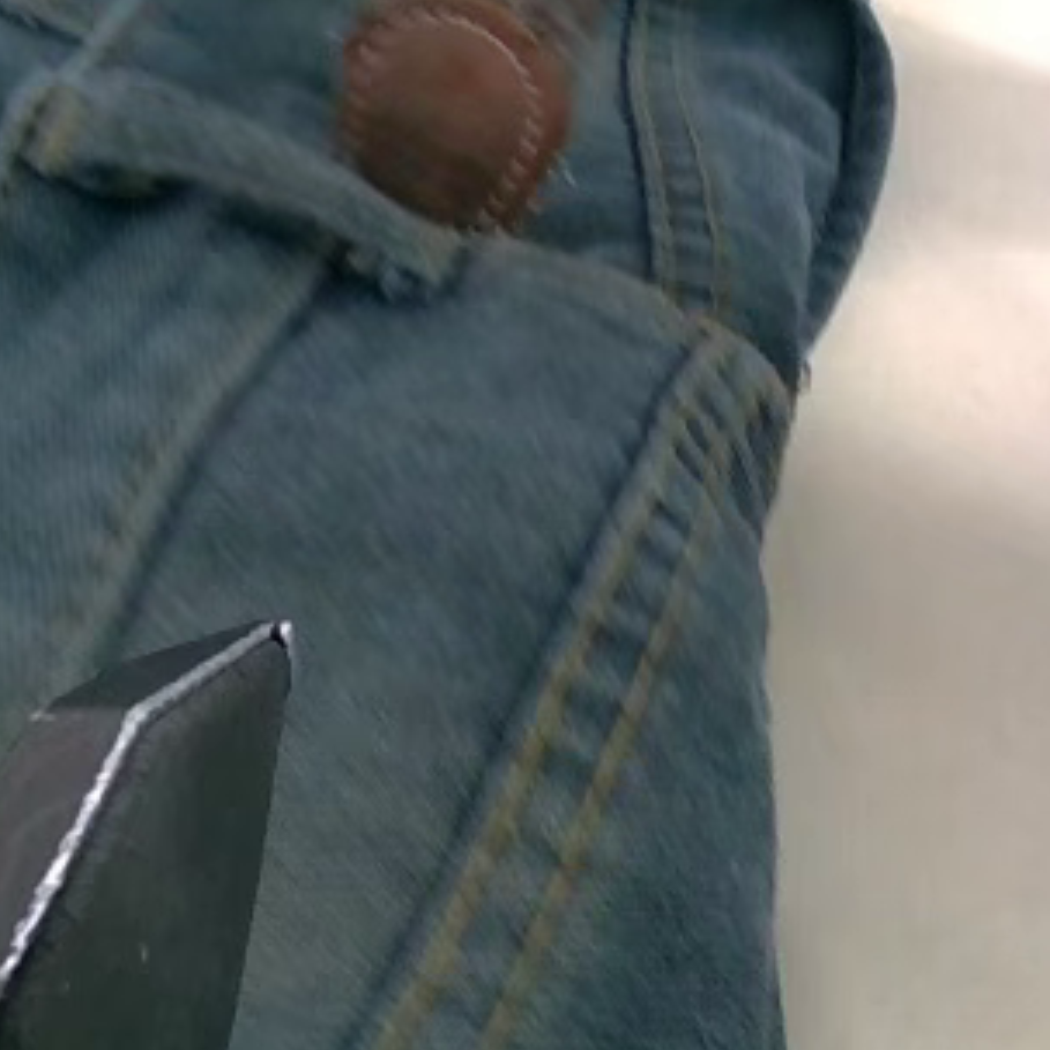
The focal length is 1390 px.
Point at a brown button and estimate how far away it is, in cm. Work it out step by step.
Position in the image: (452, 91)
Endpoints: (348, 46), (554, 161)
Apparent size = sqrt((554 - 348)^2 + (161 - 46)^2) = 236 px
Real size ≈ 3.2 cm
Depth = focal length * real size / apparent size = 1390 * 3.2 / 236 = 18.8 cm
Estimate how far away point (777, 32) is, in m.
0.274
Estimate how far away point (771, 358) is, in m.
0.210
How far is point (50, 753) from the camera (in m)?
0.074
